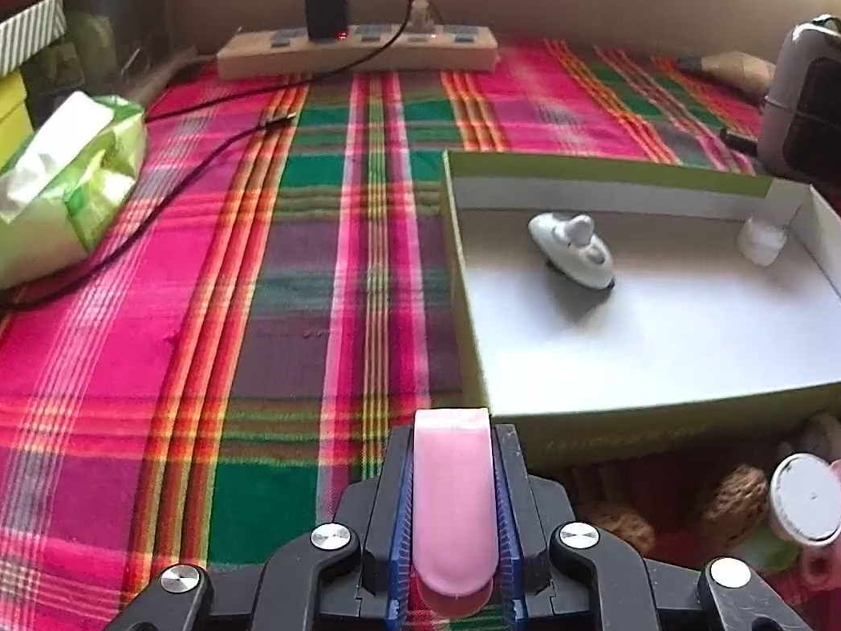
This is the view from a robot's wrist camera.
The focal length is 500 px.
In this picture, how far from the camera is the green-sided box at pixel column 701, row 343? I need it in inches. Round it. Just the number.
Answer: 8
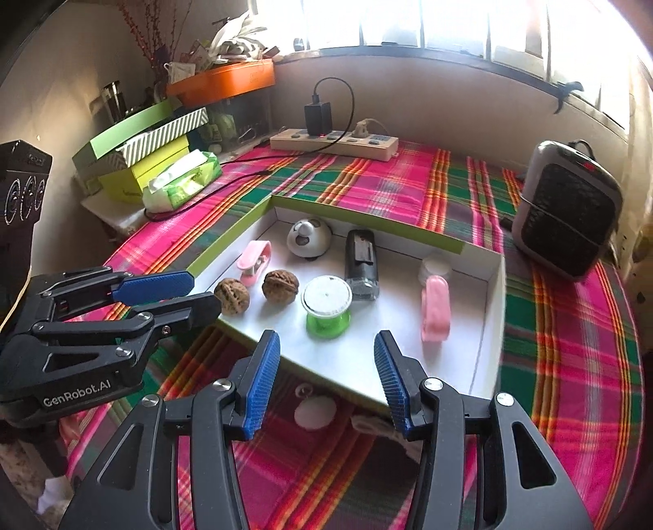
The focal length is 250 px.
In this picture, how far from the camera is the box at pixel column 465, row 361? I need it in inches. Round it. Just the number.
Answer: 6
